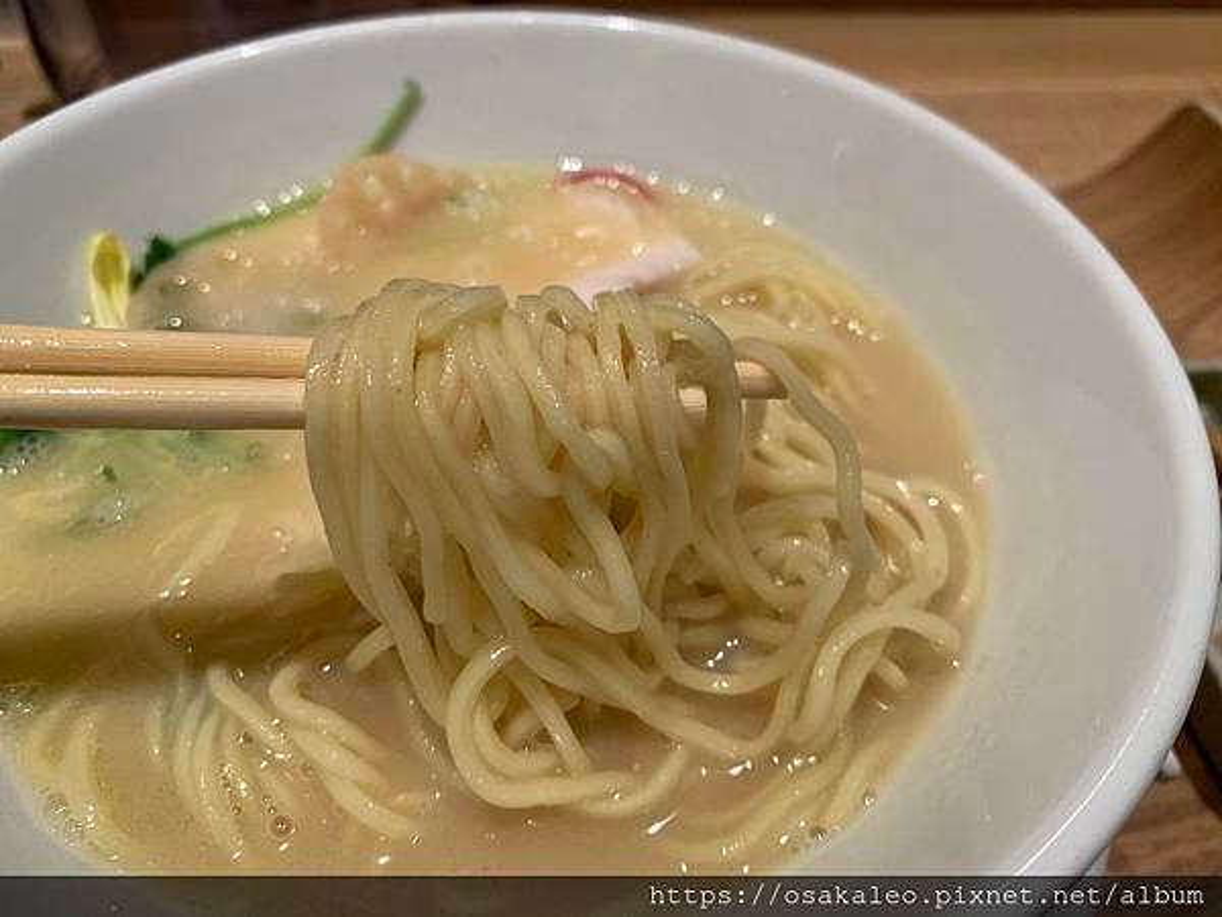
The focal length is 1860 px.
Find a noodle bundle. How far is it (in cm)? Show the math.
Location: (552, 587)
Endpoints: (23, 742), (943, 490)
Apparent size = √((943 - 23)² + (742 - 490)²) = 954 px
Real size ≈ 13.1 cm
Depth = focal length · real size / apparent size = 1860 · 13.1 / 954 = 25.5 cm
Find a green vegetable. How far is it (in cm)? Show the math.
Location: (292, 204)
Endpoints: (133, 282), (422, 100)
Apparent size = √((422 - 133)² + (282 - 100)²) = 342 px
Real size ≈ 6.2 cm
Depth = focal length · real size / apparent size = 1860 · 6.2 / 342 = 33.7 cm
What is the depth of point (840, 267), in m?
0.326
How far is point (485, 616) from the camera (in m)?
0.254
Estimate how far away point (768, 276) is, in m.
0.323
